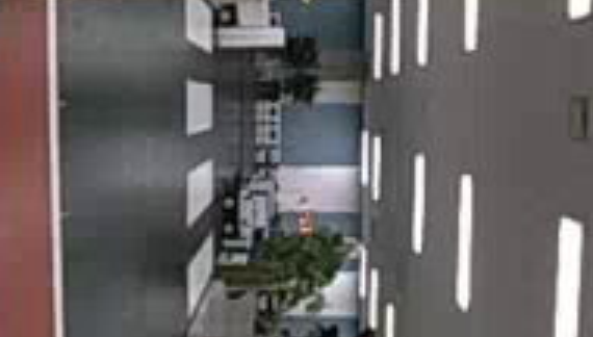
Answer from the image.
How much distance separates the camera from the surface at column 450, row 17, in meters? 7.226
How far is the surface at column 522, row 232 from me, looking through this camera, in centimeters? 500.5
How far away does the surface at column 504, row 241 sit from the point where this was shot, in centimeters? 544.2
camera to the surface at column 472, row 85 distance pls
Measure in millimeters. 6373
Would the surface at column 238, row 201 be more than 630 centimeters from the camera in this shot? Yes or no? Yes
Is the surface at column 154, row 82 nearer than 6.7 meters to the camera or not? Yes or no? Yes
